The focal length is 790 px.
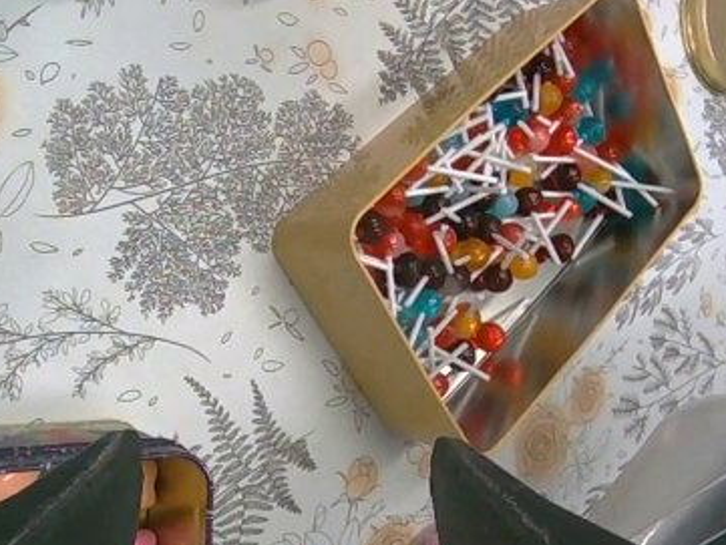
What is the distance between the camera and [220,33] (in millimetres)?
295

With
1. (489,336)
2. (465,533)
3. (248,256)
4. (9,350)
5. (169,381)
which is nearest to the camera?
(465,533)

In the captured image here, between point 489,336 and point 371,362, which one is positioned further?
point 489,336

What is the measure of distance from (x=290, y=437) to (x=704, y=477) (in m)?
0.151

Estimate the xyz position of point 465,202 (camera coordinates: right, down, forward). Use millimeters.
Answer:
(42, -29, 340)

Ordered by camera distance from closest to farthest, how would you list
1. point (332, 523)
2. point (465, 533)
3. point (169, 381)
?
point (465, 533) < point (169, 381) < point (332, 523)

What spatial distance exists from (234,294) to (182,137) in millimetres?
60

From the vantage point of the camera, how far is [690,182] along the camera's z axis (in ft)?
1.310

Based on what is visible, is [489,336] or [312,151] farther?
[489,336]

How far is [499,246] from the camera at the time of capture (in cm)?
36.8

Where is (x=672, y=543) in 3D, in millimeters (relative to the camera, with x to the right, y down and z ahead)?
(104, 92, 267)

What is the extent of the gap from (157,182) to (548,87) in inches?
7.62

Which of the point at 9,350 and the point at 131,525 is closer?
the point at 131,525

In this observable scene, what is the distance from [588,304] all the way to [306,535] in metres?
0.165

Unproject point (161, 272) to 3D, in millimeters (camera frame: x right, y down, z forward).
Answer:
(-72, 0, 280)

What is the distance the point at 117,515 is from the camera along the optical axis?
0.412 feet

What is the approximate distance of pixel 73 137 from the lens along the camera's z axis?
0.261 meters

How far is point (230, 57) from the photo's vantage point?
29.8 cm

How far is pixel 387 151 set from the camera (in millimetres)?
315

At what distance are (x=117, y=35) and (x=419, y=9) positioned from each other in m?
0.139

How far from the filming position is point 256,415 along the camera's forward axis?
0.998 ft

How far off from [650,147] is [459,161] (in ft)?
0.371

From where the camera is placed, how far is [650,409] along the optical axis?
18.26 inches
